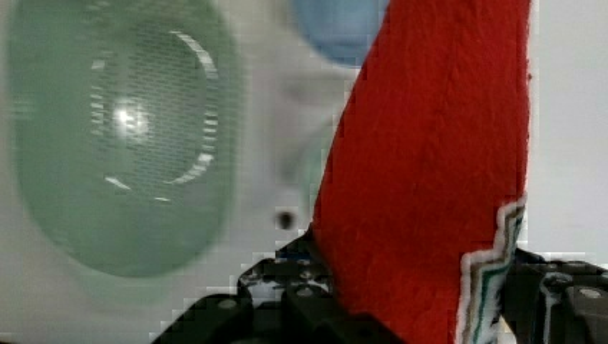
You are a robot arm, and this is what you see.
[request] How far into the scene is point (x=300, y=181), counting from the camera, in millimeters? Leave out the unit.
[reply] 422
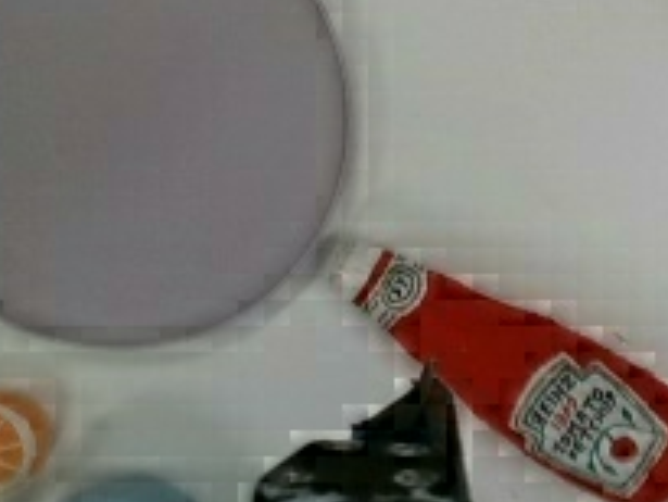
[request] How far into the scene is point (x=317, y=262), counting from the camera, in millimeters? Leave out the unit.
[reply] 542
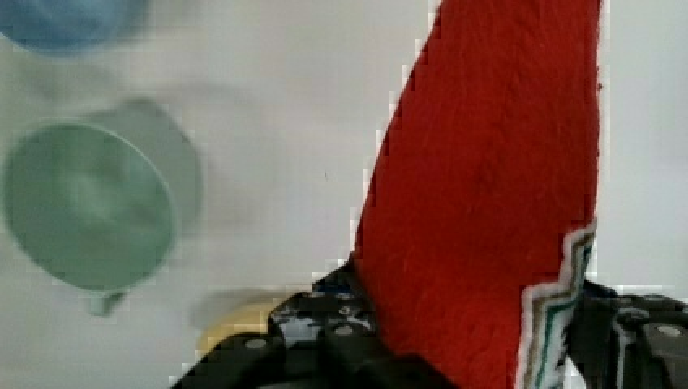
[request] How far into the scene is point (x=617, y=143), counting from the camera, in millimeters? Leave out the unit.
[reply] 378
